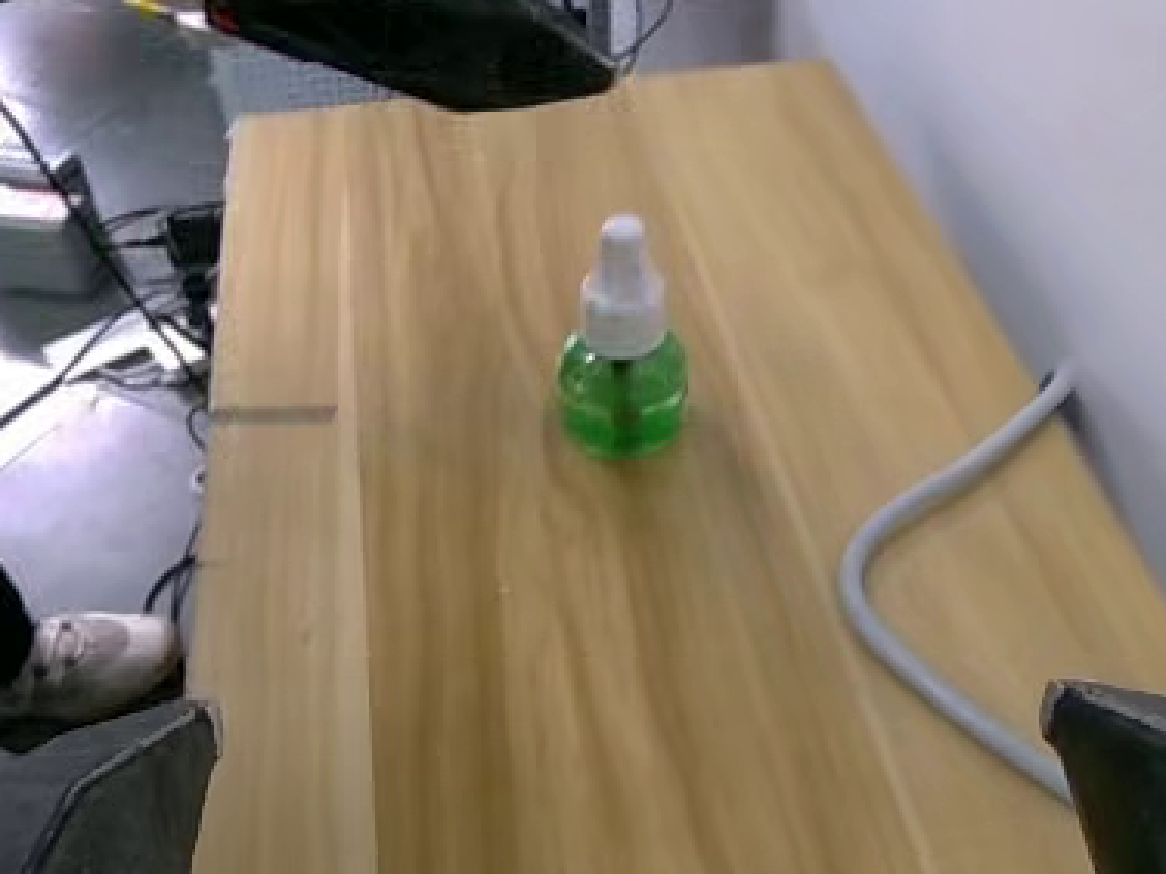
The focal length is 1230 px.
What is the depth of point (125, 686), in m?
1.15
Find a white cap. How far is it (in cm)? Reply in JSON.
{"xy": [621, 295], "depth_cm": 38.4}
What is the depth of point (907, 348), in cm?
45.7
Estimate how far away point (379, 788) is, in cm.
33.8
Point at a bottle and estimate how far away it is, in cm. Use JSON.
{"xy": [621, 376], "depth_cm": 40.3}
